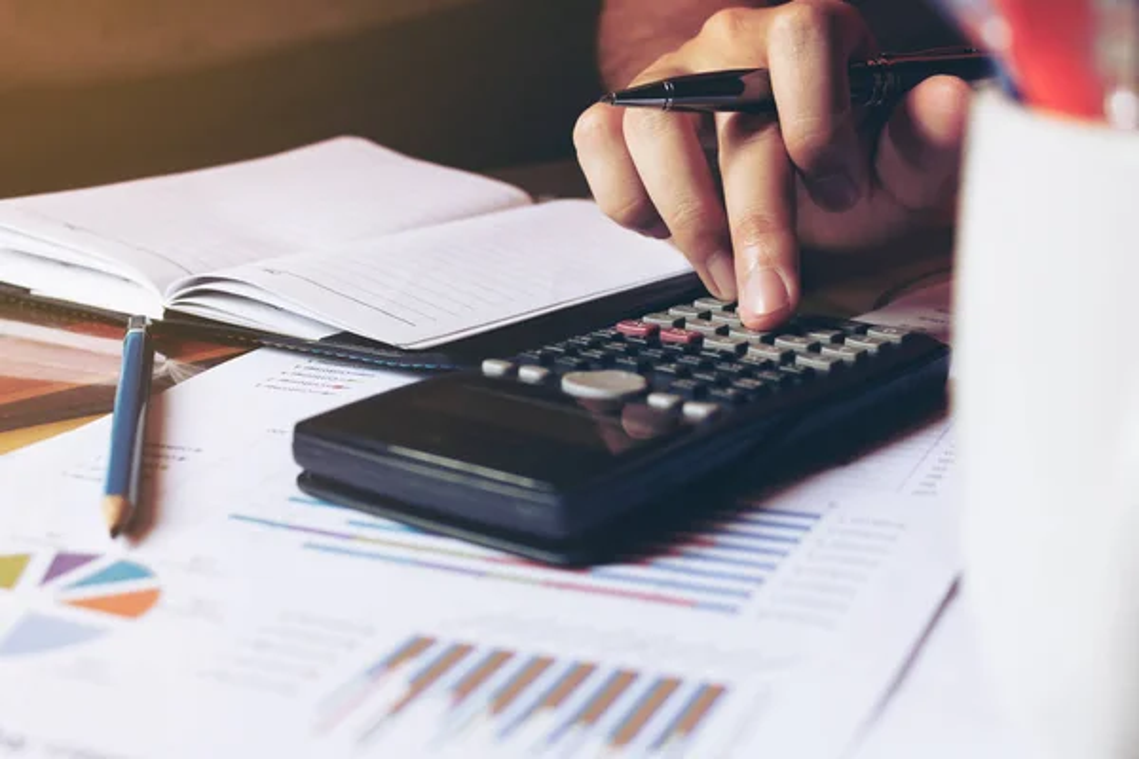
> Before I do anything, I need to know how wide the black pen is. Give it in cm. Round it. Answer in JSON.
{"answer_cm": 1}
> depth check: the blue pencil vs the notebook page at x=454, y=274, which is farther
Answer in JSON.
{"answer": "notebook page"}
